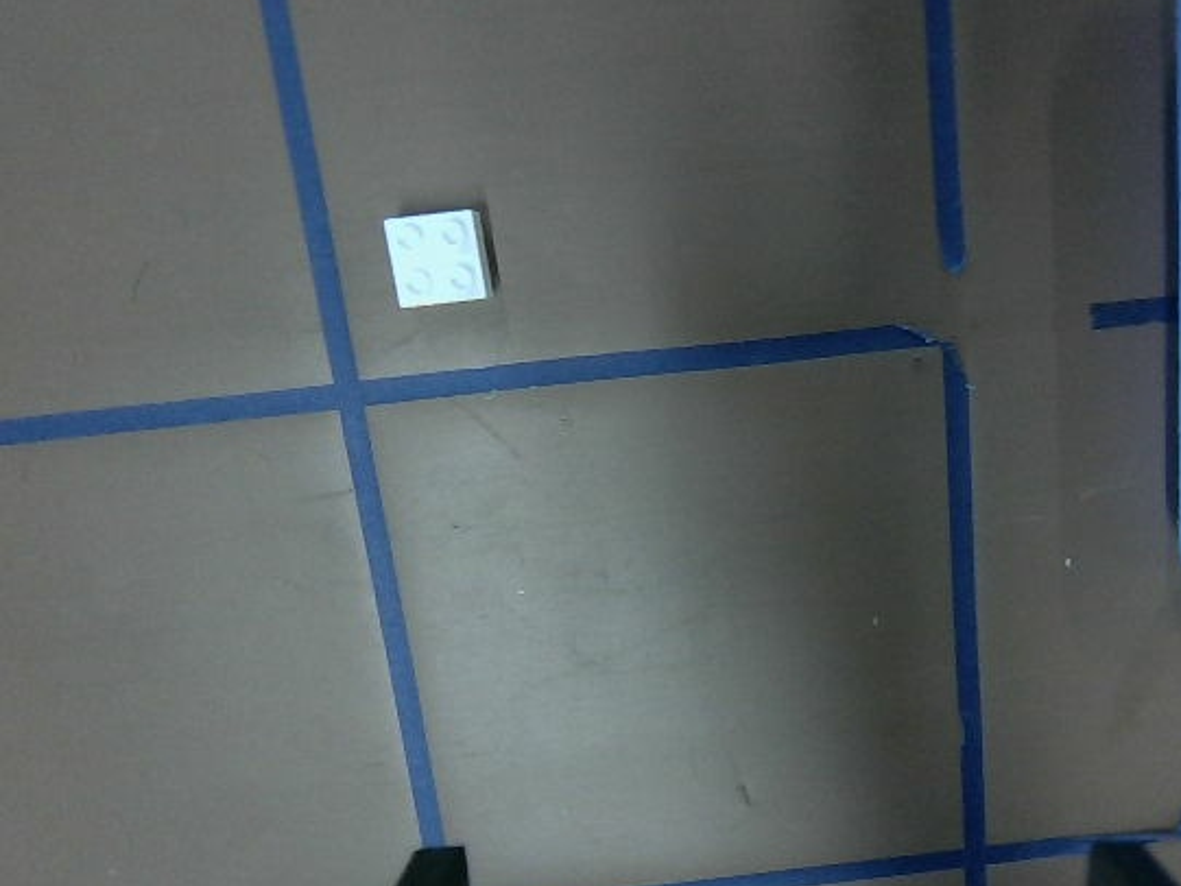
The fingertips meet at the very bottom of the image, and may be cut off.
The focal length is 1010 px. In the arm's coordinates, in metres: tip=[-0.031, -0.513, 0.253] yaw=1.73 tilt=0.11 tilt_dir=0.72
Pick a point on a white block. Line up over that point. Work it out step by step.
White block: pixel (439, 247)
Going straight down, the gripper lands at: (701, 503)
Gap right in the picture ≈ -0.094 m
Gap up in the picture ≈ 0.103 m
Picture right, in the arm's axes = (cos(yaw), sin(yaw)) = (cos(1.73), sin(1.73)) = (-0.159, 0.987)
Picture up, in the arm's axes = (-sin(yaw), cos(yaw)) = (-0.987, -0.159)
Move = gap right × picture right + gap up × picture up = -0.094 × (-0.159, 0.987) + 0.103 × (-0.987, -0.159) = (-0.087, -0.109) m
Goal = tip + move = (-0.031, -0.513) + (-0.087, -0.109) = (-0.118, -0.622) m
Length of the move = √((-0.087)² + (-0.109)²) = 0.139 m
Lined up already (within 0.02 m)? 0.139 ≥ 0.02, so no
